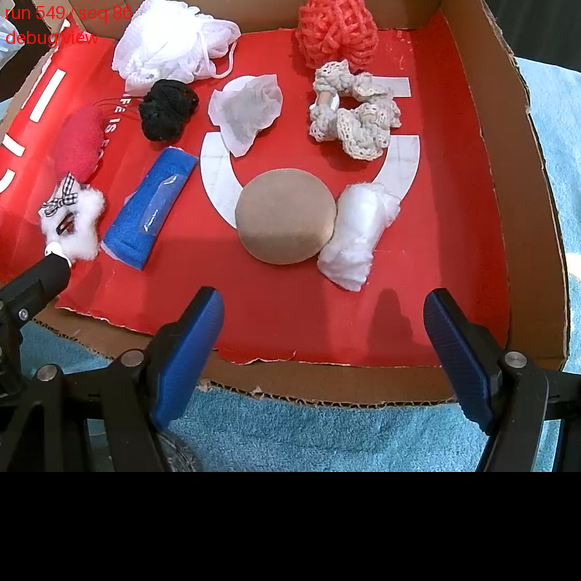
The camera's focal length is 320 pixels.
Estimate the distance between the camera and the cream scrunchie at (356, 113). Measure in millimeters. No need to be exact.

165 mm.

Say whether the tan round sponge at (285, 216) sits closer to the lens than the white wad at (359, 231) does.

No.

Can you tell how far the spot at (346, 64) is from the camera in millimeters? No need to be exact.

181 mm.

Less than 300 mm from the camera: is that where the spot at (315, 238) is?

Yes.

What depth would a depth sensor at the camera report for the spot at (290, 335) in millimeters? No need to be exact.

152 mm.

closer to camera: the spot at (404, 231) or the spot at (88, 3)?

The spot at (404, 231).

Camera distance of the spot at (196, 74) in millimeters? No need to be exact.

211 mm.

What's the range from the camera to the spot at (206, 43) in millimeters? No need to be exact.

198 mm.

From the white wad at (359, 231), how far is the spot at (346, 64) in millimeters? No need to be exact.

112 mm.

